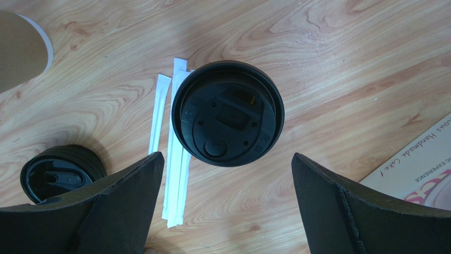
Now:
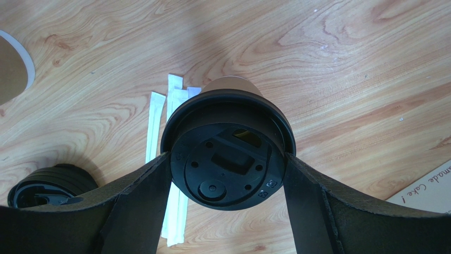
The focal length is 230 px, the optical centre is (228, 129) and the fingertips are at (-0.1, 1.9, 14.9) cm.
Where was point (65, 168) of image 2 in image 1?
[75, 147]
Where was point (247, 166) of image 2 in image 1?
[244, 123]
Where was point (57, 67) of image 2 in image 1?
[74, 51]
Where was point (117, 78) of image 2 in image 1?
[128, 61]
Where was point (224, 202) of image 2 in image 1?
[225, 158]
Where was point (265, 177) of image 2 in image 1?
[259, 132]
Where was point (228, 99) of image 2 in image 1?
[228, 68]
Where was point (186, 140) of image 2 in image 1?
[194, 100]
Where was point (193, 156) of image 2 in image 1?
[200, 115]
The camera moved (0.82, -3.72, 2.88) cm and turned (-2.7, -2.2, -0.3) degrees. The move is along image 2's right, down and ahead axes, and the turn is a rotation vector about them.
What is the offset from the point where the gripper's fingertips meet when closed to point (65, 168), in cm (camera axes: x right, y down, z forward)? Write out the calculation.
In image 1: (75, 147)
Lens distortion: small
Corrected for the turn = (75, 147) rotated by (2.7, 2.2, 0.3) degrees = (88, 135)
Shift in y = 135 - 168 = -33 px
Pixels from centre = 135 - 129 = 6 px
Depth = (focal length · move down - pixels from centre · move ahead) / shift = (230 · (-3.72) - 6 · 2.88) / (-33) = (-855.6 - 17.28) / (-33) = -872.88 / (-33) = 26.5 cm
Right of the camera ≈ -19.1 cm
Down from the camera ≈ 4.5 cm
Offset = (right, down, depth) - fingertips = (-19.1, 4.5, 26.5) - (-0.1, 1.9, 14.9) = (-19.0, 2.6, 11.6) cm
Is that point where the fingertips would close? no
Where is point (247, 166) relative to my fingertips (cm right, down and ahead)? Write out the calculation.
In image 1: (244, 123)
Lens distortion: small
Corrected for the turn = (244, 123) rotated by (2.7, 2.2, 0.3) degrees = (253, 112)
Shift in y = 112 - 166 = -54 px
Pixels from centre = 112 - 129 = -17 px
Depth = (focal length · move down - pixels from centre · move ahead) / shift = (230 · (-3.72) - (-17) · 2.88) / (-54) = (-855.6 - (-48.96)) / (-54) = -806.64 / (-54) = 14.9 cm
Right of the camera = (x - centre x) · depth / focal length = (247 - 228) · 14.9 / 230 = 1.2 cm
Down from the camera = (y - centre y) · depth / focal length = (166 - 129) · 14.9 / 230 = 2.4 cm
Offset = (right, down, depth) - fingertips = (1.2, 2.4, 14.9) - (-0.1, 1.9, 14.9) = (1.3, 0.5, 0.0) cm
Is that point where the fingertips would close? yes
